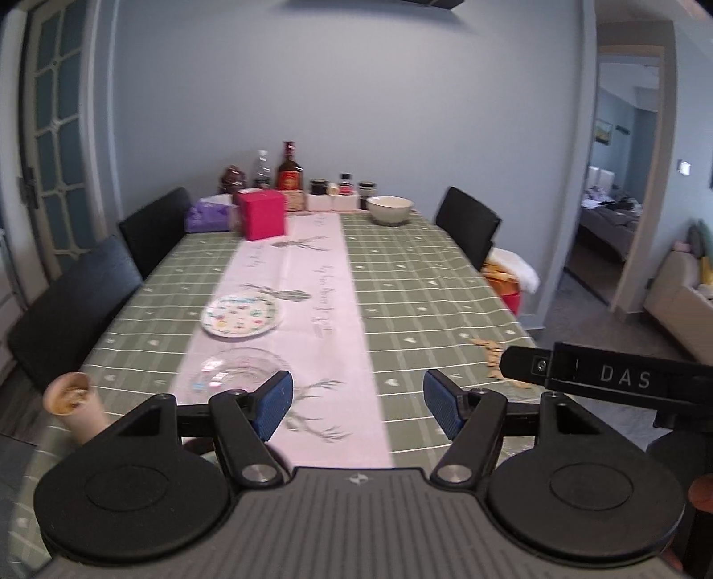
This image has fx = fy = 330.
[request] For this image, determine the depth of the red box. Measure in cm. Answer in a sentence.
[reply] The depth is 87.5 cm.
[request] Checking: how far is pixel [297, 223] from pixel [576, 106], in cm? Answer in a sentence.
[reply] That's roughly 138.5 cm.
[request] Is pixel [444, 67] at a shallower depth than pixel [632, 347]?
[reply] Yep
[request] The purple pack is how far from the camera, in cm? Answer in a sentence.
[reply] I'd estimate 92.8 cm.
